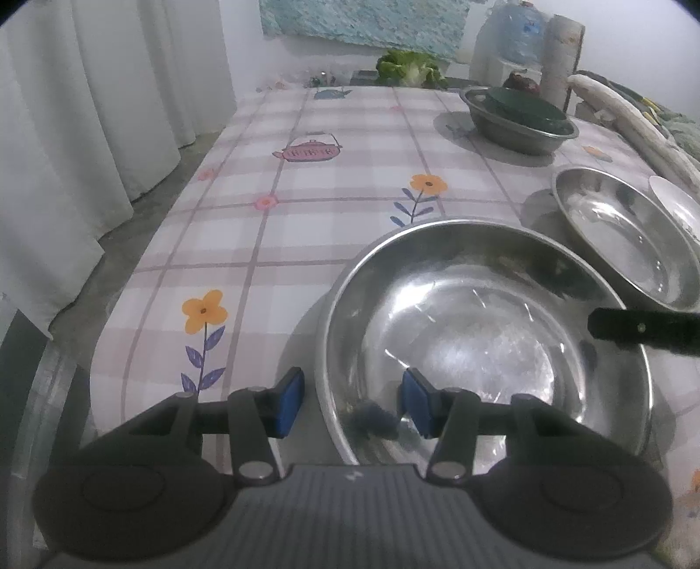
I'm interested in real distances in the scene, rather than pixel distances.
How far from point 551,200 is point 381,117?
24.7cm

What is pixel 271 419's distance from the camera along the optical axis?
3.85 inches

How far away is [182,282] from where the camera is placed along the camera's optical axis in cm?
21.5

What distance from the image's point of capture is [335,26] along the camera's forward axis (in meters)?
1.454

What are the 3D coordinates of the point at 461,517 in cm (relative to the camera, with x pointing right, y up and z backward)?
(1.9, -3.9, -4.6)

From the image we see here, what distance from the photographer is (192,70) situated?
3.917 ft

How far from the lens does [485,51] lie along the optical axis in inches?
58.99

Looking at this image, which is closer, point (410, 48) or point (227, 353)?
point (227, 353)

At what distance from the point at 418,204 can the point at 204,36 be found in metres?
1.622

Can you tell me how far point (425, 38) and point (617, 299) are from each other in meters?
2.114

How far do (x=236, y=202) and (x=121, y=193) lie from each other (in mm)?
1111

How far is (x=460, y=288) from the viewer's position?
19.4 centimetres

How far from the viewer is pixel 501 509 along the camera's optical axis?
1.80 inches

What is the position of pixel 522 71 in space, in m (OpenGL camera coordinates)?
(1.001, 1.337, -1.379)

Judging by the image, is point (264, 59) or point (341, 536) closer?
point (341, 536)

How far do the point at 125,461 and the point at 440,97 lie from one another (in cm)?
58.8

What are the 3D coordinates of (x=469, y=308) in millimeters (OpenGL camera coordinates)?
(70, -6, -188)

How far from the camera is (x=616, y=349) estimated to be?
0.480 ft

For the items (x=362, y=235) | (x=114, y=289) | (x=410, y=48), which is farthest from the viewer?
(x=410, y=48)

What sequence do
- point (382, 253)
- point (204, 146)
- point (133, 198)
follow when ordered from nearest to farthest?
1. point (382, 253)
2. point (133, 198)
3. point (204, 146)

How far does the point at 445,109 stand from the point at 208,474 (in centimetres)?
52.1

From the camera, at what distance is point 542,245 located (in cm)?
18.1

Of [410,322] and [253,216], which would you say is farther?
[253,216]
